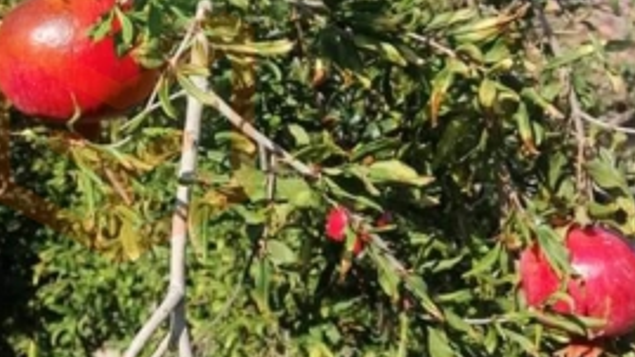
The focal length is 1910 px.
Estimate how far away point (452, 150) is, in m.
1.174
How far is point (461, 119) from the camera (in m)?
1.151
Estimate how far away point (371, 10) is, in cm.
110.4
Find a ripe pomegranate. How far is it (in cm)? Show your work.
Pixel: (67, 57)
Edge pixels: (3, 22), (142, 100)
Size in pixels = √((142 - 3)² + (100 - 22)²) = 159 px
Actual size ≈ 9.0 cm
Depth = focal length · actual size / size in pixels = 1910 · 9.0 / 159 = 108.1 cm
